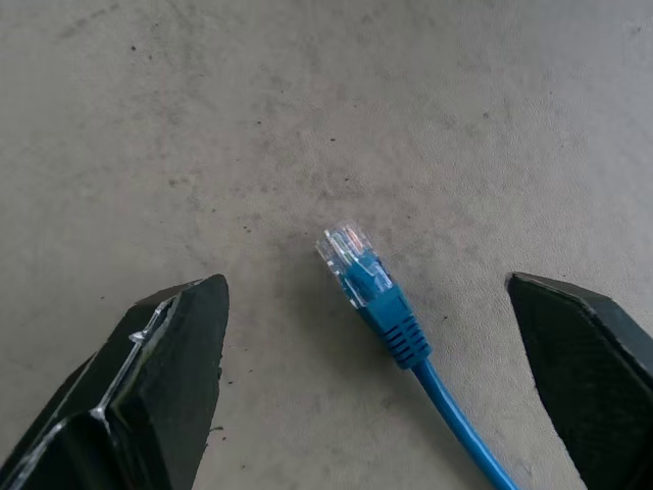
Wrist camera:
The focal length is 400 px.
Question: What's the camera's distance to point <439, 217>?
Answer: Around 12.7 cm.

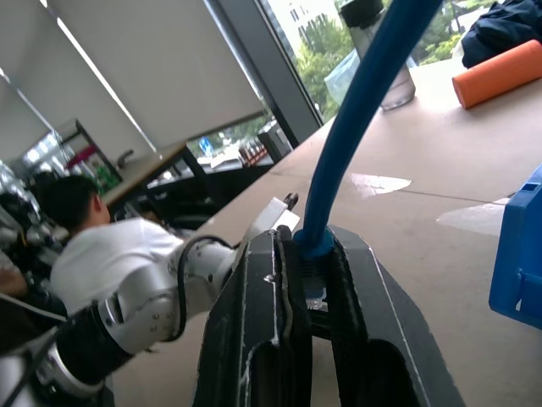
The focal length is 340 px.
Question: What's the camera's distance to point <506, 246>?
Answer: Around 18.6 cm.

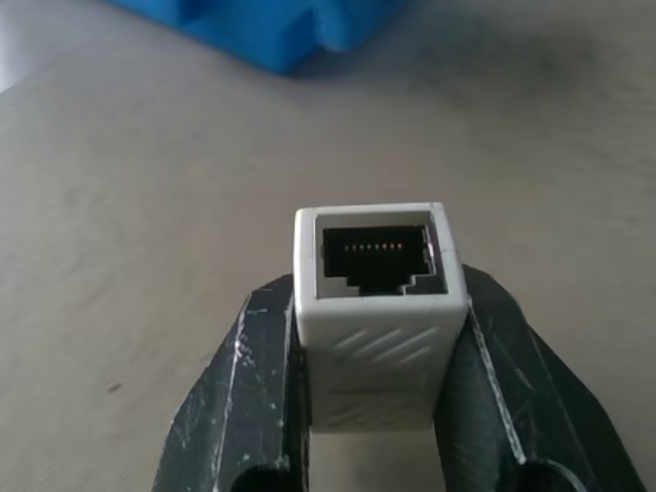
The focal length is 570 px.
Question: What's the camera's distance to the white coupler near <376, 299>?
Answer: Around 7.0 cm.

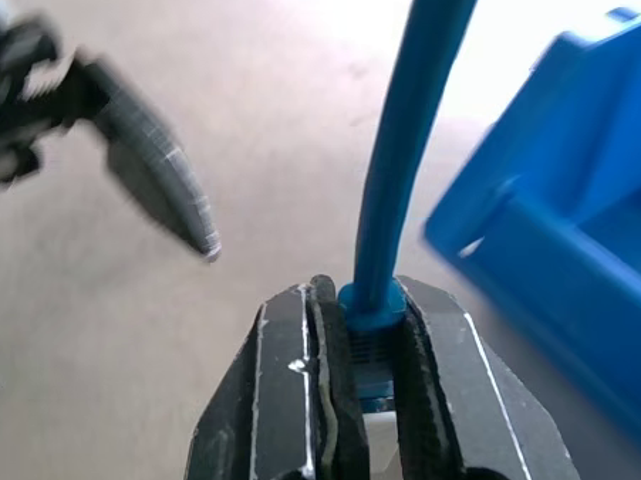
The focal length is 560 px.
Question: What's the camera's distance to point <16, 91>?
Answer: Around 16.3 cm.

